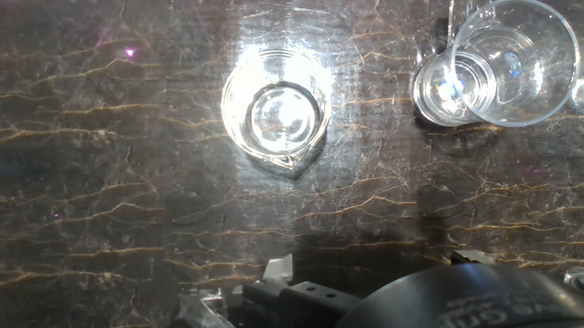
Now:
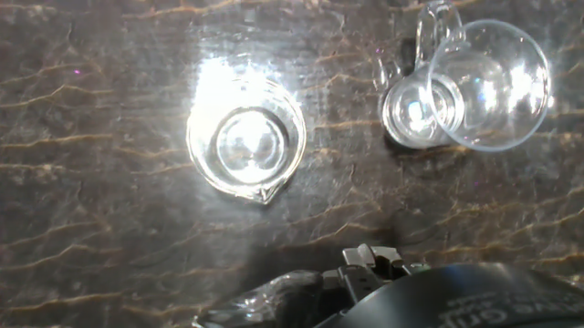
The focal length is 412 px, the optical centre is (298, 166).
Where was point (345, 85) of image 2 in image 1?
[377, 62]
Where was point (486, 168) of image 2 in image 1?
[518, 148]
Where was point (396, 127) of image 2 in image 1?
[426, 104]
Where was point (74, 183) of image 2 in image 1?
[124, 148]
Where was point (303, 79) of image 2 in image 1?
[336, 56]
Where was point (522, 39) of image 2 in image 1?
[551, 16]
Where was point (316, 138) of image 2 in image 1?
[346, 113]
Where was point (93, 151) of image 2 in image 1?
[141, 119]
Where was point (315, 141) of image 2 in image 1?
[345, 117]
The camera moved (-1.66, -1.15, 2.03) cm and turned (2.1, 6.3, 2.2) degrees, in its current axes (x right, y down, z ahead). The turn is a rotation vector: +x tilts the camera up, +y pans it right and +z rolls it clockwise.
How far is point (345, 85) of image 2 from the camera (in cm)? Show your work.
Same point in image 1: (377, 62)
Lens distortion: small
Corrected for the turn = (377, 62) rotated by (-2.1, -6.3, -2.2) degrees = (327, 77)
Parallax in x = 327 - 345 = -18 px
Pixels from centre = 327 - 298 = 29 px
Depth = (focal length * move right - pixels from centre * move ahead) / parallax = (412 * (-1.66) - 29 * 2.03) / (-18) = (-683.92 - 58.87) / (-18) = -742.79 / (-18) = 41.3 cm
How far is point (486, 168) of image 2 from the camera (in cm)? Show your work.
Same point in image 1: (518, 148)
Lens distortion: small
Corrected for the turn = (518, 148) rotated by (-2.1, -6.3, -2.2) degrees = (462, 156)
Parallax in x = 462 - 486 = -24 px
Pixels from centre = 462 - 298 = 164 px
Depth = (focal length * move right - pixels from centre * move ahead) / parallax = (412 * (-1.66) - 164 * 2.03) / (-24) = (-683.92 - 332.92) / (-24) = -1016.84 / (-24) = 42.4 cm
